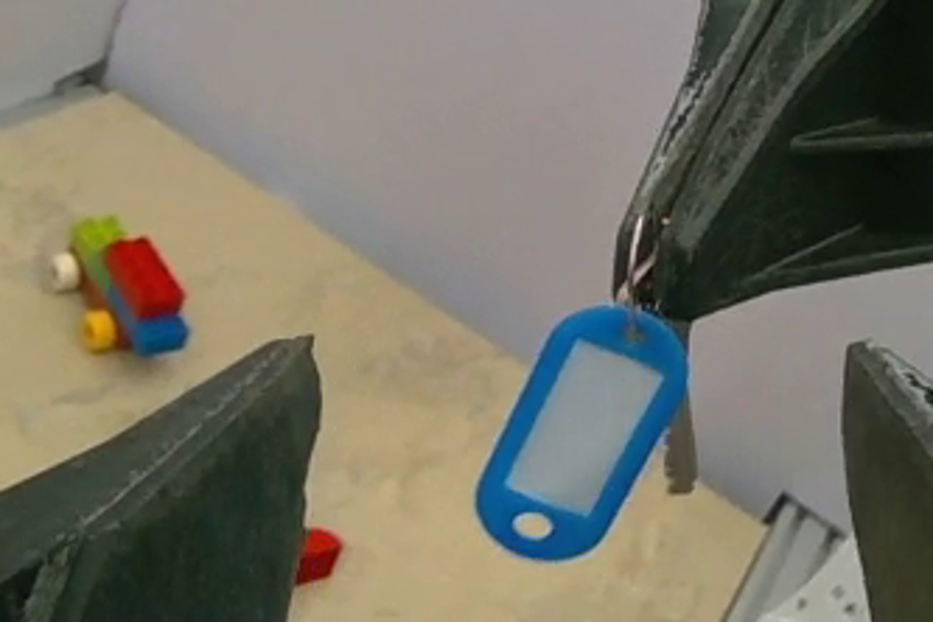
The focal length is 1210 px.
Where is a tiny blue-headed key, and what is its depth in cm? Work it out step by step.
Location: (603, 393)
Edges: (522, 556), (644, 313)
Size in pixels = sqrt((644 - 522)^2 + (556 - 313)^2) = 272 px
Real size ≈ 4.2 cm
Distance from the camera = focal length * real size / size in pixels = 1210 * 4.2 / 272 = 18.7 cm
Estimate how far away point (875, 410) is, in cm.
12.6
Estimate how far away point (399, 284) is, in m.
1.038
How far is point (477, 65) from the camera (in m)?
0.979
